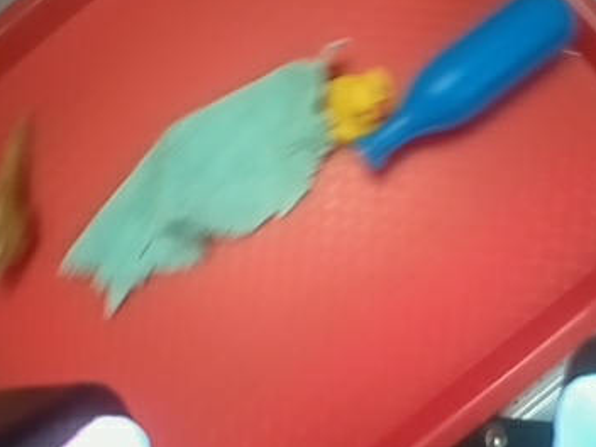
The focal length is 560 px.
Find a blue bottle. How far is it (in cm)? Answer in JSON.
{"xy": [529, 29], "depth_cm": 24.6}
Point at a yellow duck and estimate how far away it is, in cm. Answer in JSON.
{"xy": [359, 97], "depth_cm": 25.4}
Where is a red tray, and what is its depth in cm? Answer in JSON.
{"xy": [295, 373], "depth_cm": 25.6}
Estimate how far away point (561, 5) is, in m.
0.25
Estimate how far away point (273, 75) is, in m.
0.27
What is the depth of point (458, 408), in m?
0.23
